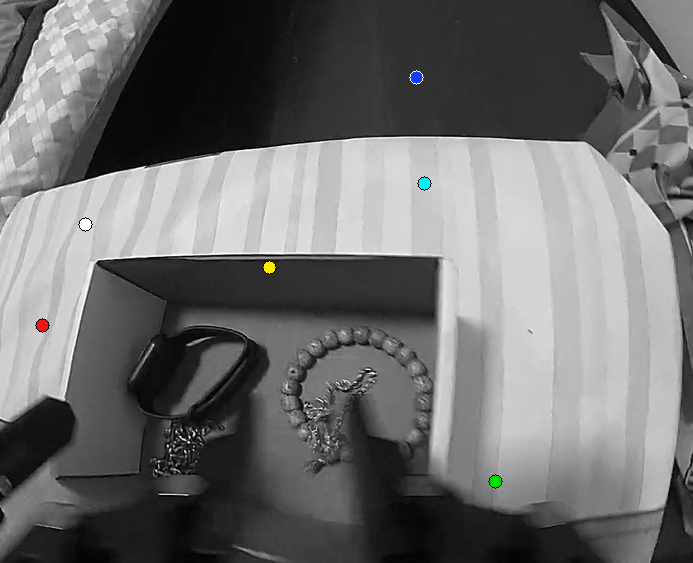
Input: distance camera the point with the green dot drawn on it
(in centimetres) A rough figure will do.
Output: 18 centimeters, roughly.
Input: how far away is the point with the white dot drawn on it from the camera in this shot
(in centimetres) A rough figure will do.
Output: Somewhere near 29 centimeters.
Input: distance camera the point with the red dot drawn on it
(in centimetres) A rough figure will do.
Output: I'd estimate 27 centimeters.
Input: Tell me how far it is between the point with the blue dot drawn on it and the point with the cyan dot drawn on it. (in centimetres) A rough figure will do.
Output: About 73 centimeters, straight-line.
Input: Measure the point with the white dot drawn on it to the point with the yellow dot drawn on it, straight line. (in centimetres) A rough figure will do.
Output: It comes to 22 centimeters.
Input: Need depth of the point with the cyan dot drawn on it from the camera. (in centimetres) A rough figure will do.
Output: 24 centimeters, roughly.
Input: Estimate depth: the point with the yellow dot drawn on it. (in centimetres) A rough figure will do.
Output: It's 17 centimeters away.
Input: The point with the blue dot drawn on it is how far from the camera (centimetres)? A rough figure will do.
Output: Estimated at 84 centimeters.
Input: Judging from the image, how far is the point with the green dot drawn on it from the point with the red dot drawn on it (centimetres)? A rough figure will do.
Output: Just about 34 centimeters.
